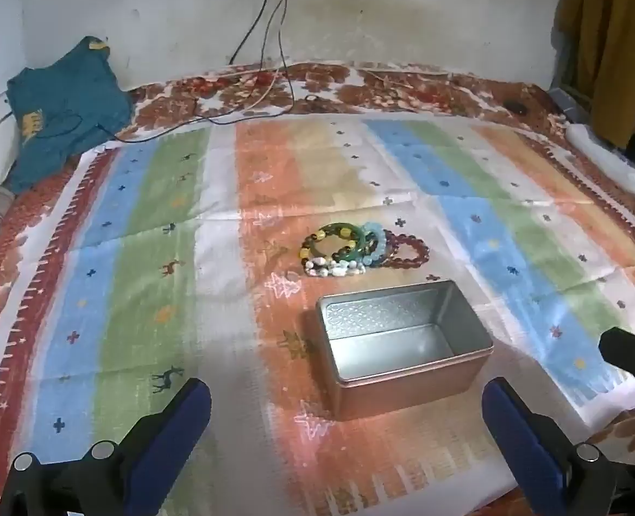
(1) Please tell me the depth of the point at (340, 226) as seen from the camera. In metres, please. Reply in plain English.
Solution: About 0.468m.
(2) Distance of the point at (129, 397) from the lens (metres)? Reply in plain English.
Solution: About 0.268m.
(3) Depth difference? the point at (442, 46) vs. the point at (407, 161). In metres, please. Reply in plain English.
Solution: About 0.362m further away.
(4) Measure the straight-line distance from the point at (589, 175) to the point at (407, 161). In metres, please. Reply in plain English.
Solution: Somewhere around 0.654m.
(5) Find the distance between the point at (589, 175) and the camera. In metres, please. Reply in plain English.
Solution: Its depth is about 0.752m.
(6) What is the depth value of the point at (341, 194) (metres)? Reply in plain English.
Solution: Depth: 0.538m.
